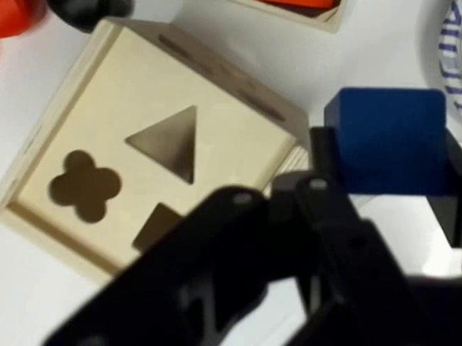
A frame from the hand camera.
Comparing the box at (321, 19) and the blue block at (387, 122), the more distant object is the box.
A grasp on the blue block at (387, 122) requires a jaw opening of about 3.1 cm.
